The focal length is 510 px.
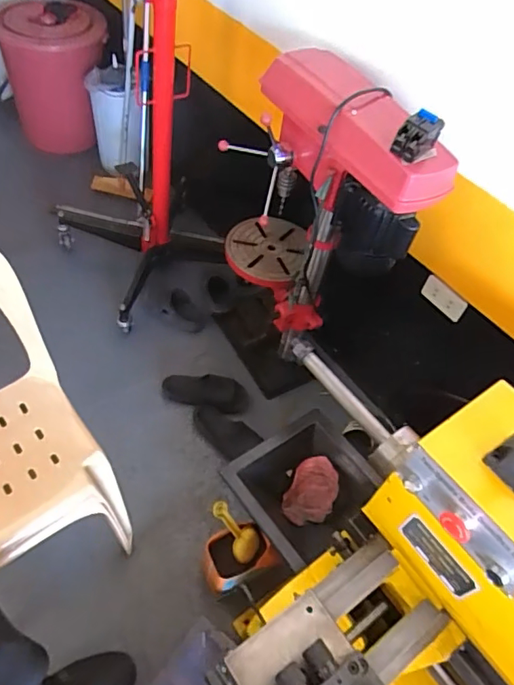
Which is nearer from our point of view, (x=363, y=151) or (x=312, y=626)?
(x=312, y=626)

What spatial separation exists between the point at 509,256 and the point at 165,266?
1.09 metres

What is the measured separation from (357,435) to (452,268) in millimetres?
582

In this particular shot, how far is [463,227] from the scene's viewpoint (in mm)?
1124

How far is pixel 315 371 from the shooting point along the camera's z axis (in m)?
0.90

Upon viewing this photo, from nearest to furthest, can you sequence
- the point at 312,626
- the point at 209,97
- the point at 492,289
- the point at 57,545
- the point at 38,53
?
the point at 312,626 → the point at 492,289 → the point at 57,545 → the point at 209,97 → the point at 38,53

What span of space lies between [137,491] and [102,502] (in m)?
0.49

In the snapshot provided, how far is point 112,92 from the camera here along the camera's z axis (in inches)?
73.56

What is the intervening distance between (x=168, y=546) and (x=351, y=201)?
956mm

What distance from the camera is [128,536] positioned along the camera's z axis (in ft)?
4.25

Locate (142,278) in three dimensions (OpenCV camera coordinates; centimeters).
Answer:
(-40.9, -23.1, 180.7)

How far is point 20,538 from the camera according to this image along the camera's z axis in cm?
92.4

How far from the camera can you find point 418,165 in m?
0.92

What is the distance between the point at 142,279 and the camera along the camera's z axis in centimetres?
180.6

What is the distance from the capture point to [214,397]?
5.143 feet

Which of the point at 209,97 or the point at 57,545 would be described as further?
the point at 209,97

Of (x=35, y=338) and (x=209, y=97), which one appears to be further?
(x=209, y=97)

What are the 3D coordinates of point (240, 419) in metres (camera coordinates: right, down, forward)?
(-0.052, 0.233, 1.577)

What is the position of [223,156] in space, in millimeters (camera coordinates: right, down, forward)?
(-129, -712, 1930)

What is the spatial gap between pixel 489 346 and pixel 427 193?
19.92 inches

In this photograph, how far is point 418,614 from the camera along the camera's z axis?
0.76 m

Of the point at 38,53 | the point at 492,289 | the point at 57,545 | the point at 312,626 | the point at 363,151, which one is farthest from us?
the point at 38,53

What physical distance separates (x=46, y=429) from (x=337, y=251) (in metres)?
0.75
